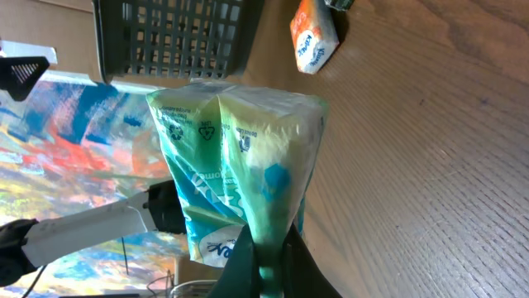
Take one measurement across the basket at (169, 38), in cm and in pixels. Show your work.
Real size ≈ 28.1 cm
Edge pixels: (97, 41), (252, 41)
Size in pixels = 252 - 97 = 155 px
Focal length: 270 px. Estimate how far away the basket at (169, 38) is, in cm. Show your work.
Depth = focal length × real size / size in pixels = 270 × 28.1 / 155 = 48.9 cm
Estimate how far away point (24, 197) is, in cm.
107.7
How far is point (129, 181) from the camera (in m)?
1.165
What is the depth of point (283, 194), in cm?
6.7
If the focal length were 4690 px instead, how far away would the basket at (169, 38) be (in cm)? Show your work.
Depth = focal length × real size / size in pixels = 4690 × 28.1 / 155 = 850.3 cm
